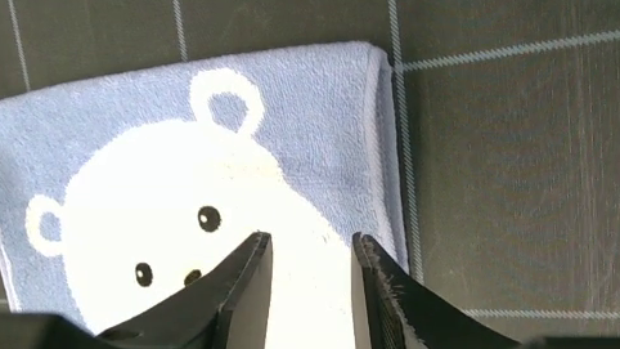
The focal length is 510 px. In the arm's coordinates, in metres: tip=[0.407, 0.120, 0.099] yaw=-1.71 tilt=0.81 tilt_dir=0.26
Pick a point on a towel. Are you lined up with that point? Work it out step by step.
Towel: at (112, 187)
Going straight down, the gripper lands at: (377, 205)
Error right in the picture ≈ -0.143 m
Error up in the picture ≈ -0.001 m
Picture right, in the arm's axes = (cos(yaw), sin(yaw)) = (cos(-1.71), sin(-1.71)) = (-0.139, -0.990)
Picture up, in the arm's axes = (-sin(yaw), cos(yaw)) = (0.990, -0.139)
Move = error right * picture right + error up * picture up = -0.143 * (-0.139, -0.990) + (-0.001) * (0.990, -0.139) = (0.019, 0.142) m
Target = tip + move = (0.407, 0.120) + (0.019, 0.142) = (0.426, 0.262) m
Distance to move = sqrt(0.019^2 + 0.142^2) = 0.143 m
Lined up (within 0.02 m)? 0.143 >= 0.02, so no
